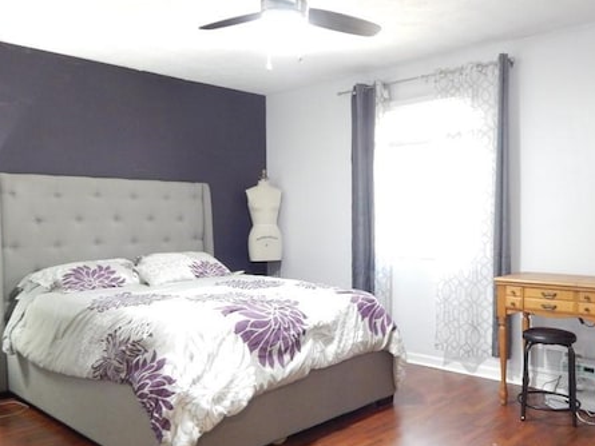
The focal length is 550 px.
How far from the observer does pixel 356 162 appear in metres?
4.58

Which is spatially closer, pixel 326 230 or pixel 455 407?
pixel 455 407

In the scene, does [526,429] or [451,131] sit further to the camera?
[451,131]

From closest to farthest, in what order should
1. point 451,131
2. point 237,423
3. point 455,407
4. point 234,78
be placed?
point 237,423, point 455,407, point 451,131, point 234,78

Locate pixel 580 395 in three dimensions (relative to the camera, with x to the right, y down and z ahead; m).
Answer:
(1.73, 1.06, 3.23)

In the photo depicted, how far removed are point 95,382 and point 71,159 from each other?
2029 mm

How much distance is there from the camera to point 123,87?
4.48m

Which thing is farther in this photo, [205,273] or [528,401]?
[205,273]

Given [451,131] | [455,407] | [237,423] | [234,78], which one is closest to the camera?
[237,423]

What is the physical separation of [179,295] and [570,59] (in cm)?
288

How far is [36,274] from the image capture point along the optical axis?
369cm

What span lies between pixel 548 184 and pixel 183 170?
9.78ft

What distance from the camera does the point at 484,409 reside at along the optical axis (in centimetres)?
328

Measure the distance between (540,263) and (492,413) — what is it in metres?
1.09

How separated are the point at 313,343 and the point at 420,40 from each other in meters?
2.25

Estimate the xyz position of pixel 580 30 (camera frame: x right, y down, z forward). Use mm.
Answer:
(1822, -1241, 3450)

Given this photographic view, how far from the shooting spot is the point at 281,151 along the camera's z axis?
5.41 m

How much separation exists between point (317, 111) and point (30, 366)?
10.1 feet

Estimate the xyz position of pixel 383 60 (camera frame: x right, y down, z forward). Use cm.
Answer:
(67, -127, 430)

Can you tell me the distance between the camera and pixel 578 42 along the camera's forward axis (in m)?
3.46

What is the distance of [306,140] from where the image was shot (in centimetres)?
516

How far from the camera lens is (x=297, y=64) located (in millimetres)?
4420

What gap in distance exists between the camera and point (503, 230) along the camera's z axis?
3707mm
